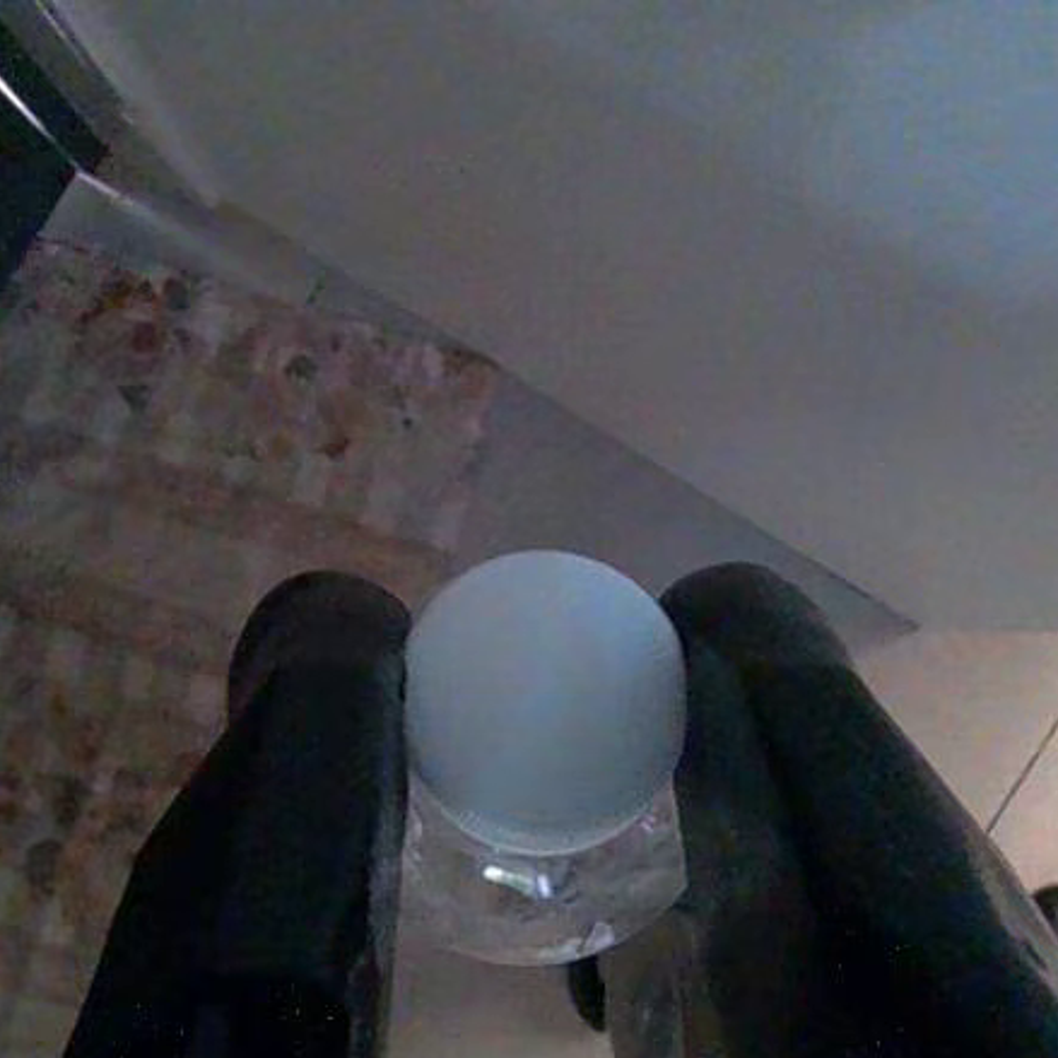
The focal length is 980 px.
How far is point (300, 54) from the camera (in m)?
0.366
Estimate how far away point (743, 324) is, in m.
0.357
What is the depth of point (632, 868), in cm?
10.2
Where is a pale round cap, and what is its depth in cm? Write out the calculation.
Pixel: (545, 702)
Endpoints: (544, 553), (544, 851)
Size in pixels = 851 - 553 = 298 px
Actual size ≈ 2.8 cm
Depth = focal length · actual size / size in pixels = 980 · 2.8 / 298 = 9.2 cm
